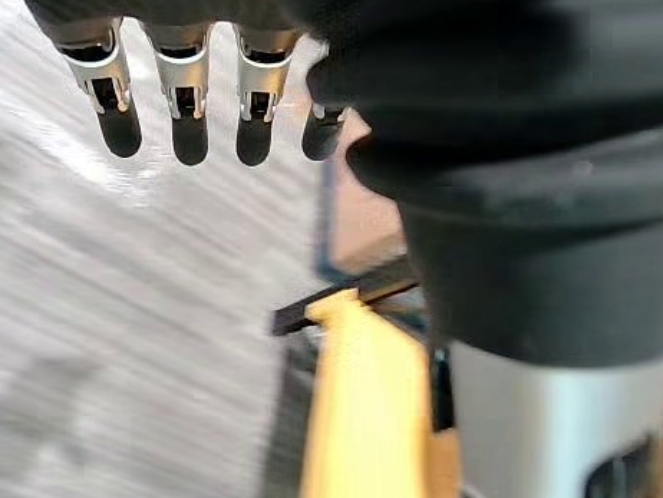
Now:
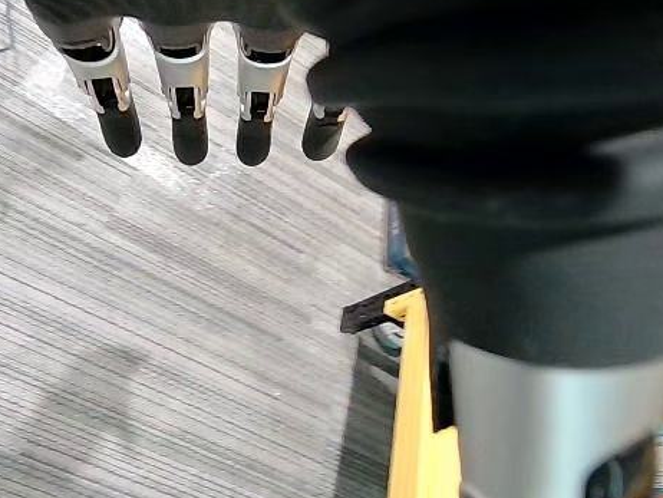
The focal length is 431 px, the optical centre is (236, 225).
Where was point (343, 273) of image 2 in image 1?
[272, 277]
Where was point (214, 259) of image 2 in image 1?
[144, 260]
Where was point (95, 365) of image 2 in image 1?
[8, 368]
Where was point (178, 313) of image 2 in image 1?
[103, 315]
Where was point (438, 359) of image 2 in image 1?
on the gripper
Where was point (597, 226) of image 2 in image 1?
on the gripper
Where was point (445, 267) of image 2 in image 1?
on the gripper
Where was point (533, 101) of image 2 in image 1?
on the gripper
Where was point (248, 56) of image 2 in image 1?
on the gripper
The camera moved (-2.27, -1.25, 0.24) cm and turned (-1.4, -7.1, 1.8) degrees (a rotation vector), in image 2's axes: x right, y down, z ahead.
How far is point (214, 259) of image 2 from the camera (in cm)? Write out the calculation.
Same point in image 1: (144, 260)
Lens distortion: small
Corrected for the turn = (144, 260) rotated by (1.4, 7.1, -1.8) degrees = (200, 251)
Shift in x = 200 - 214 = -14 px
Pixels from centre = 200 - 236 = -36 px
Depth = (focal length × move right - pixels from centre × move ahead) / shift = (431 × (-2.27) - (-36) × 0.24) / (-14) = (-978.37 - (-8.64)) / (-14) = -969.73 / (-14) = 69.3 cm
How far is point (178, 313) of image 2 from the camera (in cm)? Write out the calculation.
Same point in image 1: (103, 315)
Lens distortion: small
Corrected for the turn = (103, 315) rotated by (1.4, 7.1, -1.8) degrees = (163, 305)
Shift in x = 163 - 178 = -15 px
Pixels from centre = 163 - 236 = -73 px
Depth = (focal length × move right - pixels from centre × move ahead) / shift = (431 × (-2.27) - (-73) × 0.24) / (-15) = (-978.37 - (-17.52)) / (-15) = -960.85 / (-15) = 64.1 cm
